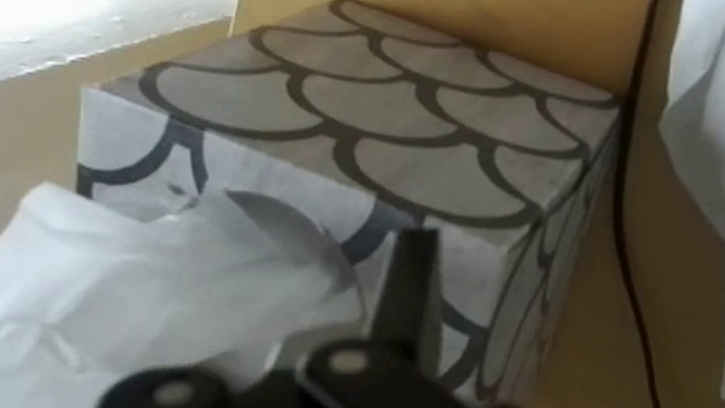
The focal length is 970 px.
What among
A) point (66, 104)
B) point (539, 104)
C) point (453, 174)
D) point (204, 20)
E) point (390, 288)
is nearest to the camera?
point (390, 288)

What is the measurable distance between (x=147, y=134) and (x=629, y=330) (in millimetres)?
193

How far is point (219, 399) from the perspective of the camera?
11.1 cm

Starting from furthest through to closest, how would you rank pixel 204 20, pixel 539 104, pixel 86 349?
pixel 204 20
pixel 539 104
pixel 86 349

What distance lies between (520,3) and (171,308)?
0.18 meters

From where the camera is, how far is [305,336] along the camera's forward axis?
0.22 meters

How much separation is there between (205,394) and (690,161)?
0.767 ft

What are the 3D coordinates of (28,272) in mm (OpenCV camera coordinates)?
(-61, 13, 194)

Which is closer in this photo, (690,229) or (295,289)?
(295,289)

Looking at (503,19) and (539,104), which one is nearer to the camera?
(539,104)

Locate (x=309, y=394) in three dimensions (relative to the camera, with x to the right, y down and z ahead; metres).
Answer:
(-0.006, 0.022, 0.114)

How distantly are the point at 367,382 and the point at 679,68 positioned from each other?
0.728 ft

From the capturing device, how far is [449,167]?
0.797 feet

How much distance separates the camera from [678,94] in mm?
303

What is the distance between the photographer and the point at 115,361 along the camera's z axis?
18.4 cm

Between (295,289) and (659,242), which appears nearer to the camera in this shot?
(295,289)

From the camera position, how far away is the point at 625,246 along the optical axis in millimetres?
337

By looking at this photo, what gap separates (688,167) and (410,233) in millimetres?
186

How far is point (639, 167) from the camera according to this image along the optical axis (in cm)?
32.5

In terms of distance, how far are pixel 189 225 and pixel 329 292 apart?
1.37 inches

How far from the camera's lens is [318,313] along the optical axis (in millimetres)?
222

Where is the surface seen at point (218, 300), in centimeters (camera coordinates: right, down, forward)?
(-2.8, 1.9, 20.4)

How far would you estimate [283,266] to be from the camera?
0.726 feet
